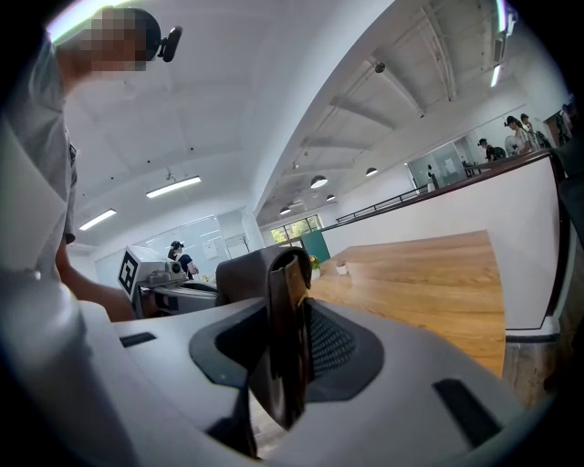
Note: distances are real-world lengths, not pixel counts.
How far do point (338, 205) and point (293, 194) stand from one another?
2680 millimetres

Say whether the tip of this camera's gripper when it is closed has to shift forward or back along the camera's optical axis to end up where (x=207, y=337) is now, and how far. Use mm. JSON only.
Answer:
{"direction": "back", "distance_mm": 54}

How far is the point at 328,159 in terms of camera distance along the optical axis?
5.229m

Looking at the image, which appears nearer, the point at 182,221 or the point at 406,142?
the point at 182,221

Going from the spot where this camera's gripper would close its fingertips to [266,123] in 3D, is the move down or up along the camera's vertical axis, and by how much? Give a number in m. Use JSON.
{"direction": "up", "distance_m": 1.745}

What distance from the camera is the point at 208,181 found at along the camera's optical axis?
3488 mm

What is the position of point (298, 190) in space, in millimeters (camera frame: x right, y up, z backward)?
(273, 1915, -6441)

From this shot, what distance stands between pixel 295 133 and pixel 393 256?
1.584 metres

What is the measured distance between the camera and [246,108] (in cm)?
212.2

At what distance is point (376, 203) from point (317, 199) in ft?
9.665

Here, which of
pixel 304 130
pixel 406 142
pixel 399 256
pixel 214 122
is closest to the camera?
pixel 399 256

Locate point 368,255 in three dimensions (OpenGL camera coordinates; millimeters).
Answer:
(488, -168, -824)

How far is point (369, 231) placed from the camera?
1.011m

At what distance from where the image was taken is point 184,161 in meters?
2.594

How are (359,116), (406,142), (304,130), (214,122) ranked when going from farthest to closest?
1. (406,142)
2. (359,116)
3. (214,122)
4. (304,130)

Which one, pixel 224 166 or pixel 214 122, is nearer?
pixel 214 122

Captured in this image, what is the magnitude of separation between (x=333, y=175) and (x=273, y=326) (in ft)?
23.066

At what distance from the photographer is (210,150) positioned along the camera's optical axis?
2.754m

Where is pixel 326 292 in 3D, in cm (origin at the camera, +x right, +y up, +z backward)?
(15.4, -29.0, -59.9)

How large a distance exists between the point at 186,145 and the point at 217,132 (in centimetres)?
75.9

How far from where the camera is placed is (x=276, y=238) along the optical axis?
6.077 meters

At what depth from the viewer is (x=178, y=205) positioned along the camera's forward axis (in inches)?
124.16

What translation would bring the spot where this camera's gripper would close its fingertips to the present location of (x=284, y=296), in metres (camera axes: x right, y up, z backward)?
(0.001, 0.007, 0.017)

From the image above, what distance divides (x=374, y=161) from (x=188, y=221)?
745.2 centimetres

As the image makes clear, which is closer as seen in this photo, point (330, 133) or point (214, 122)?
point (214, 122)

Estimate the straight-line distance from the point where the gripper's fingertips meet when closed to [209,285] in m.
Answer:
0.177

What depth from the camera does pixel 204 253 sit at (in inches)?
129.37
